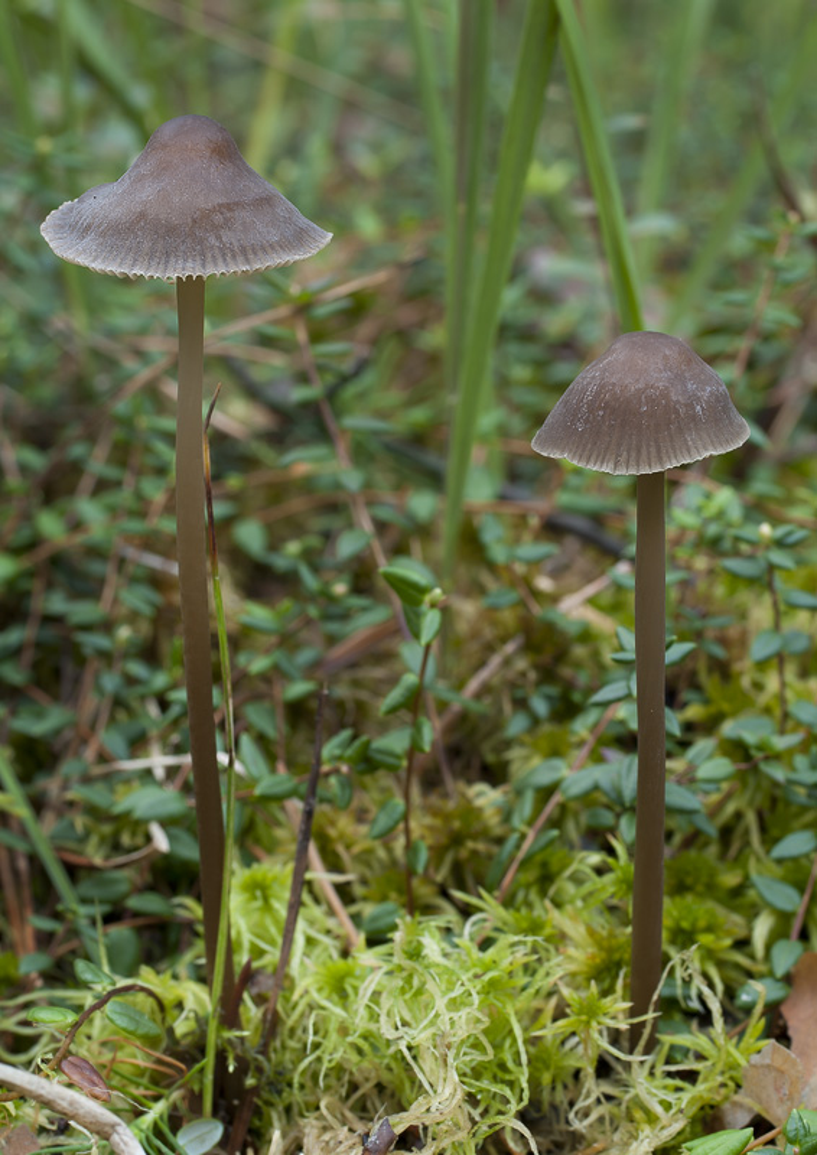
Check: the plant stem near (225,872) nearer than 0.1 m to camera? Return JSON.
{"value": false}
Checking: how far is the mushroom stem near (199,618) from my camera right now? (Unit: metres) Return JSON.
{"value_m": 0.162}
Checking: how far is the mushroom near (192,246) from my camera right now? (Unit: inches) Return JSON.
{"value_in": 5.8}
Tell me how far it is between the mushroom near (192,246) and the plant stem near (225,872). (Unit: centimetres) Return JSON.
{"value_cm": 6.2}
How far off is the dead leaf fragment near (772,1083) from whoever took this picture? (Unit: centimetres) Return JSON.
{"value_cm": 16.7}
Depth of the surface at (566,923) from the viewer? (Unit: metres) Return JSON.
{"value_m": 0.187}
